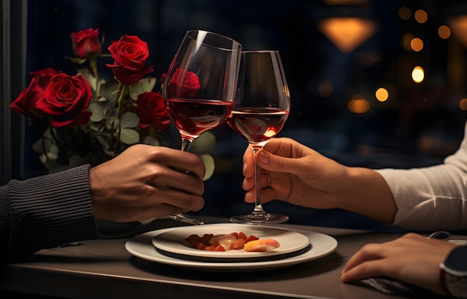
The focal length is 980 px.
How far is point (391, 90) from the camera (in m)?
1.633
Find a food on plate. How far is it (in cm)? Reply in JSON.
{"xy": [231, 242], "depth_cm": 120.2}
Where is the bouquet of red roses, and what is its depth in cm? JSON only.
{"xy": [94, 105], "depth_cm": 142.2}
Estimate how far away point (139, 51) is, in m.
1.347
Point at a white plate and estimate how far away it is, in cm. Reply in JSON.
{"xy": [309, 254], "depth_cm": 117.6}
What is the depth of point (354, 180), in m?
1.423
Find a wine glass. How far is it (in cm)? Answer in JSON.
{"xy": [201, 85], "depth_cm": 116.8}
